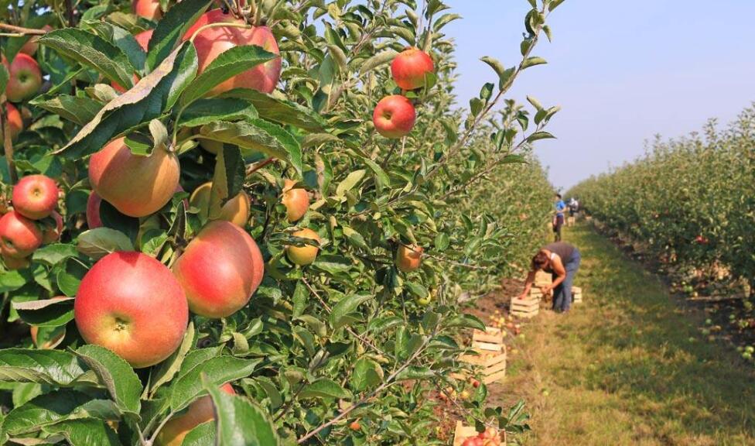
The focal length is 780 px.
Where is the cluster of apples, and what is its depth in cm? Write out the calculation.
Pixel: (400, 105)
Opposite edges: (386, 137), (418, 49)
Size in pixels = √((418 − 386)² + (137 − 49)²) = 94 px
True size ≈ 13.3 cm
Distance = focal length × true size / size in pixels = 780 × 13.3 / 94 = 110.4 cm
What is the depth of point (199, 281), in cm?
71.3
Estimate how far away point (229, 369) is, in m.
0.71
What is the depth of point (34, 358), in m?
0.68
